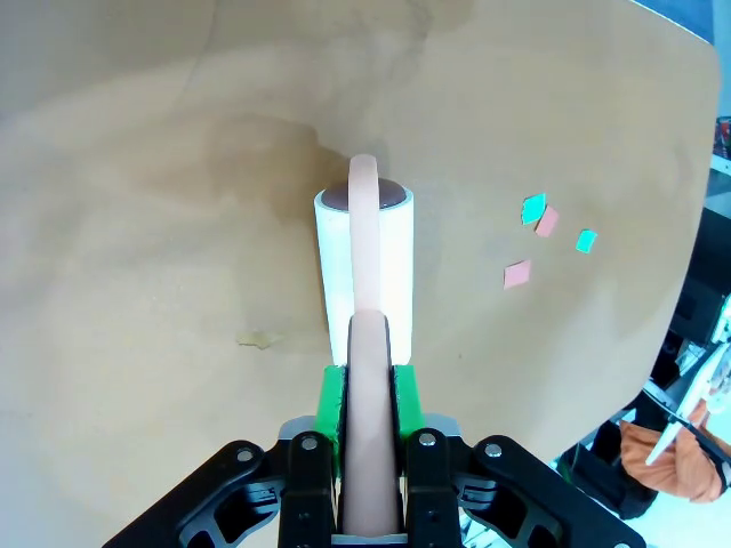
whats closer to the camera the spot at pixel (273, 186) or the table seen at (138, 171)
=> table seen at (138, 171)
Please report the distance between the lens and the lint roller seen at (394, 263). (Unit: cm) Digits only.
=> 19.4
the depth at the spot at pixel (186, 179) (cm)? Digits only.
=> 17.9
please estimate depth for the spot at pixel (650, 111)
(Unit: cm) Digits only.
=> 31.1
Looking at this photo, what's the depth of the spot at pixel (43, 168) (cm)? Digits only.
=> 14.4
